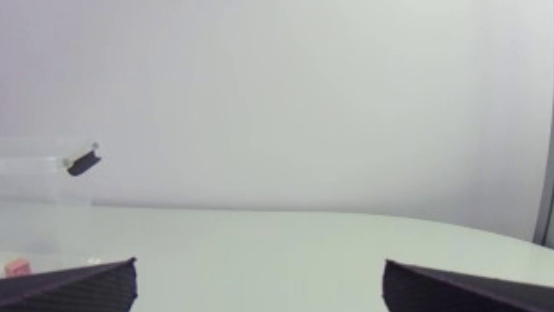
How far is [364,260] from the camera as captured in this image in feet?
1.889

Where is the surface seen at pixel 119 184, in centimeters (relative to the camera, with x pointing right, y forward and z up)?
(-32.8, 78.9, -5.7)

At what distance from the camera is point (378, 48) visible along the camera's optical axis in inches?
29.32

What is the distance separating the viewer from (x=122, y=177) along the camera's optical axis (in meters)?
0.786

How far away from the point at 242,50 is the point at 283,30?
8.5 cm

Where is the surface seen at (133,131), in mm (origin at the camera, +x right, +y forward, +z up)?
(-287, 767, 51)

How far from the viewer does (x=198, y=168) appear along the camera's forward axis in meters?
0.786

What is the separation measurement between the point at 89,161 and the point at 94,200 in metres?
0.387

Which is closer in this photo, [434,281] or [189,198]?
[434,281]

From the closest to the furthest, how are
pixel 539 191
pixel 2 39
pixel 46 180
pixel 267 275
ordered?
pixel 46 180
pixel 267 275
pixel 2 39
pixel 539 191

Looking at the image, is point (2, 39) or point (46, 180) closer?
point (46, 180)

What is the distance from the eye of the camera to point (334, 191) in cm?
80.3

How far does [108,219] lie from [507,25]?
35.97 inches

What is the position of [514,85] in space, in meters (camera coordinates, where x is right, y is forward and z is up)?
(0.522, 0.764, 0.158)

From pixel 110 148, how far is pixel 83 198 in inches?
11.07

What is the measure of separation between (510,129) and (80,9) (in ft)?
3.119

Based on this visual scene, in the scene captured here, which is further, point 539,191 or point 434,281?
point 539,191

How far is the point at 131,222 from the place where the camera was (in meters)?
0.694

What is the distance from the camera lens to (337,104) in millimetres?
766

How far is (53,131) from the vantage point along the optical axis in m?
0.760

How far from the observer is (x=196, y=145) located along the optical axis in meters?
0.777

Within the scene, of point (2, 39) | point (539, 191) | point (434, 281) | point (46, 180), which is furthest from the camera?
point (539, 191)

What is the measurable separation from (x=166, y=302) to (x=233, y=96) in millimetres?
432
